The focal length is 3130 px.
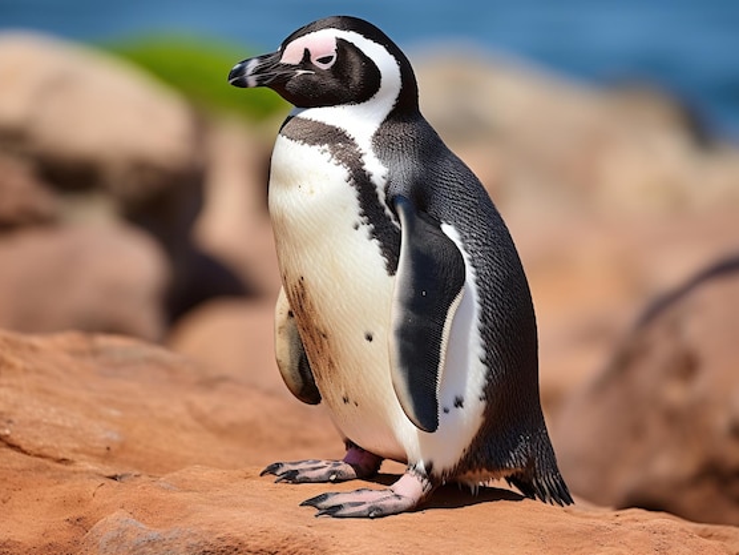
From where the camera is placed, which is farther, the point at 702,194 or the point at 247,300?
the point at 702,194

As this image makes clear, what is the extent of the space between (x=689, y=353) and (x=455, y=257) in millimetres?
7708

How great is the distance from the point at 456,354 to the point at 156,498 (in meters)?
0.91

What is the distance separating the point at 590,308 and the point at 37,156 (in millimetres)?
5446

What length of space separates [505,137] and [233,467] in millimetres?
31361

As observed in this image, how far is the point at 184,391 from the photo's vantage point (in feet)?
35.8

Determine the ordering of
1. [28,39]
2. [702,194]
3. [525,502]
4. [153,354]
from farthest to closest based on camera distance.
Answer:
[702,194] > [28,39] > [153,354] > [525,502]

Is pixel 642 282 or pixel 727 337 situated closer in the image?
pixel 727 337

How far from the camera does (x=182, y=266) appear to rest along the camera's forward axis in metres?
24.8

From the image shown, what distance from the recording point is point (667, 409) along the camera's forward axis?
15.8m

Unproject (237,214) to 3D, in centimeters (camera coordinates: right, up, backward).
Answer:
(-138, 65, -3265)

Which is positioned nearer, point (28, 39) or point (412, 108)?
point (412, 108)

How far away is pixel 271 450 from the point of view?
1037 centimetres

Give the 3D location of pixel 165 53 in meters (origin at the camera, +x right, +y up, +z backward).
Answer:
(-2.78, 3.04, -42.58)

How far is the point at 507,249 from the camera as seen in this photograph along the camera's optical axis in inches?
342

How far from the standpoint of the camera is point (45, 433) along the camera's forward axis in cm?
931

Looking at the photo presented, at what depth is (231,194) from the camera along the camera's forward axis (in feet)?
110

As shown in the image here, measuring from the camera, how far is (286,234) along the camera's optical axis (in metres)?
8.58

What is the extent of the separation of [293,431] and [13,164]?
11.8 metres

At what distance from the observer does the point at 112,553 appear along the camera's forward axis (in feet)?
24.7

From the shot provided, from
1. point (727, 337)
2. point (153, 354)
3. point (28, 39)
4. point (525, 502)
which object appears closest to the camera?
point (525, 502)

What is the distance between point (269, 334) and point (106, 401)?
11.3 metres

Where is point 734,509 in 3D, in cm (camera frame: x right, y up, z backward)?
(177, -112, -1520)
